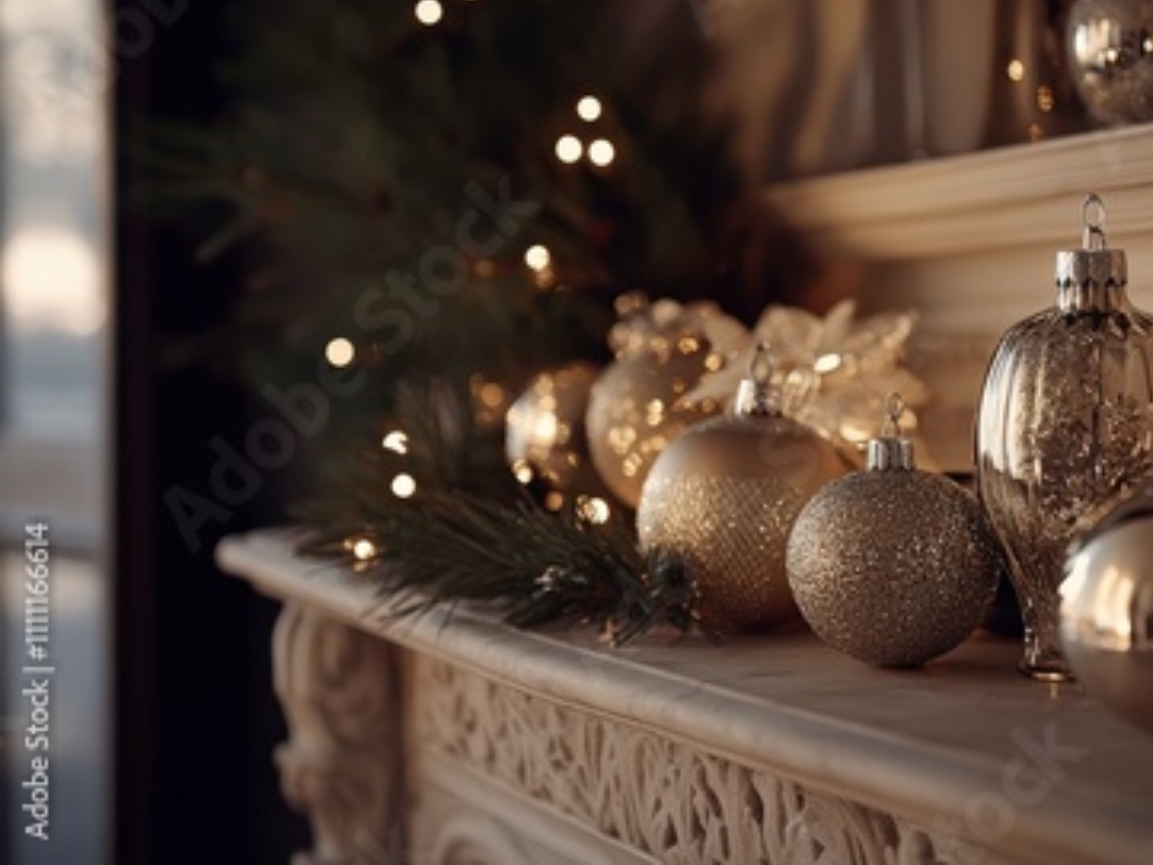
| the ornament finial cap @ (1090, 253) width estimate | 0.8 inches |
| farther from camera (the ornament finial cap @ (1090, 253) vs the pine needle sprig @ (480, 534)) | The pine needle sprig |
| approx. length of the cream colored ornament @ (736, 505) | 3.9 inches |
